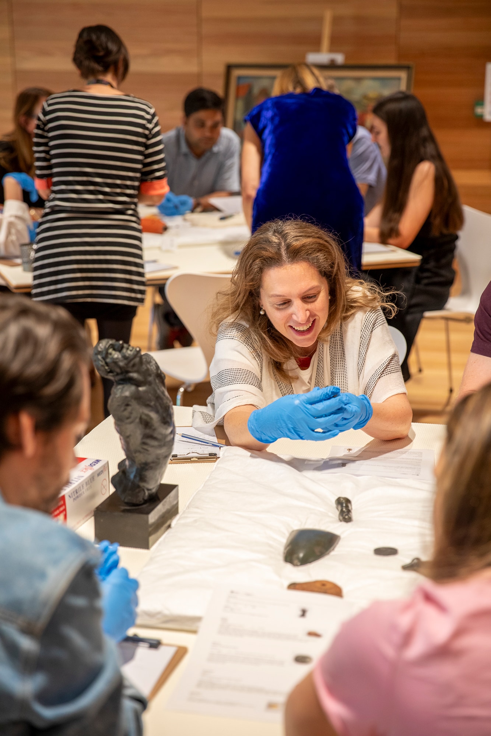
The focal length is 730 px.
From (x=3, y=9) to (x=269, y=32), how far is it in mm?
2150

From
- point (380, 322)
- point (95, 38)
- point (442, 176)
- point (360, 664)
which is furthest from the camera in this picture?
point (442, 176)

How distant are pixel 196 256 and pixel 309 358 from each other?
1.51 m

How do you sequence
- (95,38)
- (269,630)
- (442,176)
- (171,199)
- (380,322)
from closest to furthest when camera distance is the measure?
(269,630)
(380,322)
(95,38)
(442,176)
(171,199)

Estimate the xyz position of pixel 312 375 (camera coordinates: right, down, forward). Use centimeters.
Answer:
(17, 2, 182)

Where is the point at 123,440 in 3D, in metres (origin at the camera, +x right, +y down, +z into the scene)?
(-0.20, 0.12, 1.23)

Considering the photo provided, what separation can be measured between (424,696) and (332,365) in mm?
1215

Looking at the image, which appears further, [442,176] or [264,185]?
[442,176]

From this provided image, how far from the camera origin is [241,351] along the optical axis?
1763 mm

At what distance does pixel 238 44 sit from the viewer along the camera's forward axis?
5852 millimetres

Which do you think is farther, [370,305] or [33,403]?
[370,305]

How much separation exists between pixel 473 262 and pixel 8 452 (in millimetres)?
3131

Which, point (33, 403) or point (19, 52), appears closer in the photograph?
point (33, 403)

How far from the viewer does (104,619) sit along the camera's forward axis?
2.97 feet

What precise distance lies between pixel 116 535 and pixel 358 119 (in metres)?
5.08

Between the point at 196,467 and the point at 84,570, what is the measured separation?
0.88 metres

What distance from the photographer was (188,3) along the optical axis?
5.81 m

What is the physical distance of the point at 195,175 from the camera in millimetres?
4297

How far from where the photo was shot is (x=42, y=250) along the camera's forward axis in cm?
250

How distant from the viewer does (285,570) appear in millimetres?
1115

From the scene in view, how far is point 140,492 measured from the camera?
125cm

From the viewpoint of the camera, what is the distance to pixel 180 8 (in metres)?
5.81

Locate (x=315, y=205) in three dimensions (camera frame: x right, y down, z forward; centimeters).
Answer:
(25, -57, 259)
